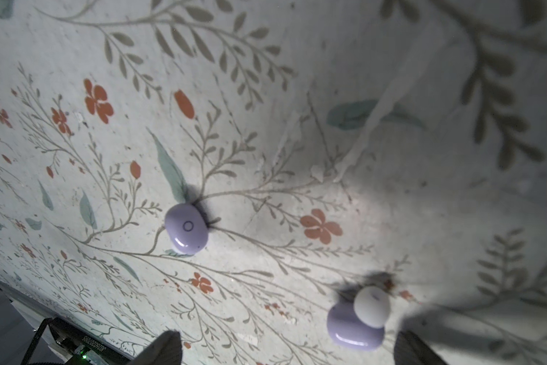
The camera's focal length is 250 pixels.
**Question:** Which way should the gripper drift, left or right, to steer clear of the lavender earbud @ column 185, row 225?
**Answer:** right

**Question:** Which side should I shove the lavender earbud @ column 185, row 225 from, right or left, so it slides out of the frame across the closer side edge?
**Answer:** right

